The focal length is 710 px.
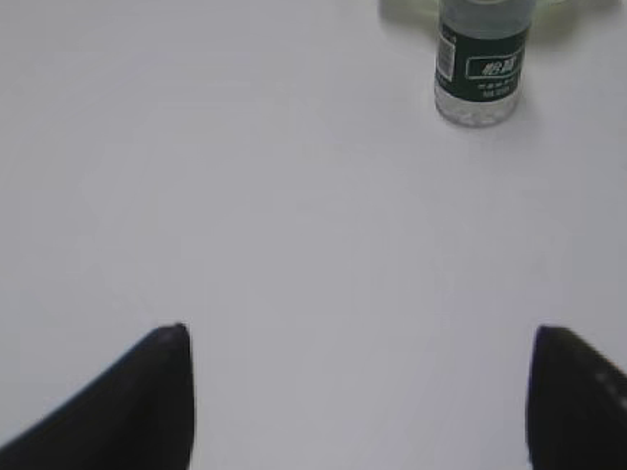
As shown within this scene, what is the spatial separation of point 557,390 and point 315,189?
1.196ft

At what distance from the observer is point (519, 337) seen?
38.6cm

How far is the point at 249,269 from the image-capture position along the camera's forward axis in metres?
0.43

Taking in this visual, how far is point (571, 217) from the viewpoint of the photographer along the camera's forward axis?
1.418ft

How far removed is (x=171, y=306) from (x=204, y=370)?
0.05m

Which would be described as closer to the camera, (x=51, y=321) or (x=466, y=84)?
(x=51, y=321)

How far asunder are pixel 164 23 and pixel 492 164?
1.000ft

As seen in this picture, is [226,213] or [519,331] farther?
[226,213]

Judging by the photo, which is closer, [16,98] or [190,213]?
[190,213]

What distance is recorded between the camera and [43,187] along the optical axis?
483mm

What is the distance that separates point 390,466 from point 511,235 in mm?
159

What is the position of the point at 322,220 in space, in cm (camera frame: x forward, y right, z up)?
(44.7, 0.6, 0.9)

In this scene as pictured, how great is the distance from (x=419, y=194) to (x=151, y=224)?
0.17 metres

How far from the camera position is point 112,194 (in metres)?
0.47

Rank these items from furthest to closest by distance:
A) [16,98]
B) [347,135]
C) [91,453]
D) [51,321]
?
[16,98] → [347,135] → [51,321] → [91,453]

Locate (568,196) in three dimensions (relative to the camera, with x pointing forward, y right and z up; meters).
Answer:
(0.443, 0.162, 0.025)

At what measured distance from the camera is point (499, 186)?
45.2cm

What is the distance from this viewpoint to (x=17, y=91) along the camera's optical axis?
1.801 ft

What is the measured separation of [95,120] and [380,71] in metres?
0.21

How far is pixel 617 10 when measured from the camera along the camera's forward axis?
556 millimetres

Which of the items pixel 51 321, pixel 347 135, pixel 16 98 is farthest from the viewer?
pixel 16 98

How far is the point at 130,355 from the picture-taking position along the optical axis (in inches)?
4.21

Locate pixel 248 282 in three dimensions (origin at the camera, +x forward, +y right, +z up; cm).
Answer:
(42.2, -3.9, -2.8)
